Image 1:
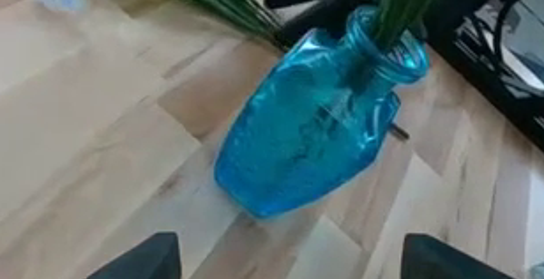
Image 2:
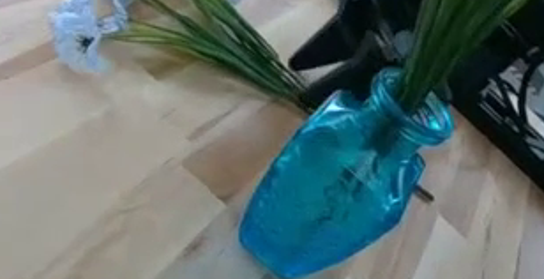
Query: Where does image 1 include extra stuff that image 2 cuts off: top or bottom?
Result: bottom
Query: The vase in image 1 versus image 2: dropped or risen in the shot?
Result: risen
